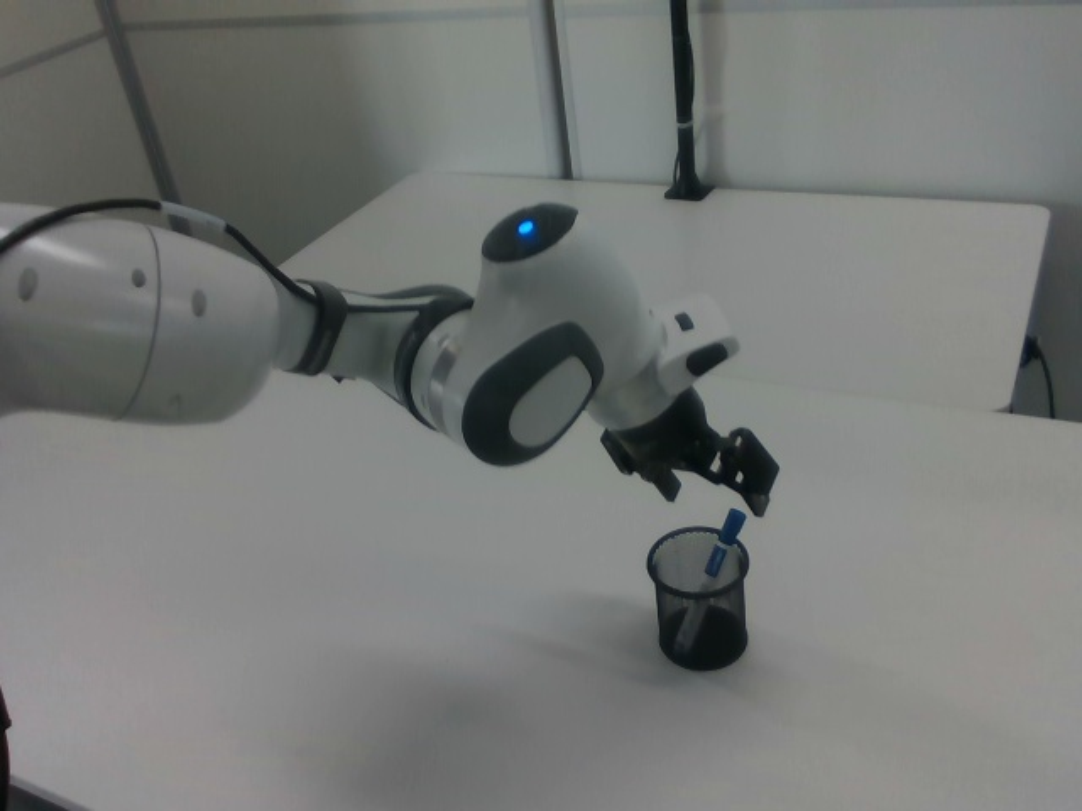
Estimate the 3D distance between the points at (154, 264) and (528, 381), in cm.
24.7
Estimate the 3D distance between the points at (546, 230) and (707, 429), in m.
0.238
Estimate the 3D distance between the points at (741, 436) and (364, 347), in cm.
30.4
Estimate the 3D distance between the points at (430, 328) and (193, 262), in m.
0.216
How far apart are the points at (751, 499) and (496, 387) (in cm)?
29.6
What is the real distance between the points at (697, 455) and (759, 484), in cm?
5.5
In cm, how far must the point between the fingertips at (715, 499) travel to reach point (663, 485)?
4.8
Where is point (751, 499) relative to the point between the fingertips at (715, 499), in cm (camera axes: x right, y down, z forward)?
2.1, -0.5, -5.3
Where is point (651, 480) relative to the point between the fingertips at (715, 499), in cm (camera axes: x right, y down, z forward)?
-5.7, -1.6, 0.3
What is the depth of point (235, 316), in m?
0.553
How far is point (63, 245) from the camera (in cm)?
51.1
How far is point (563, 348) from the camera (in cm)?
68.8
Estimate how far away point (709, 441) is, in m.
0.834
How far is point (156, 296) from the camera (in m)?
0.531
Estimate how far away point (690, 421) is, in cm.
81.0
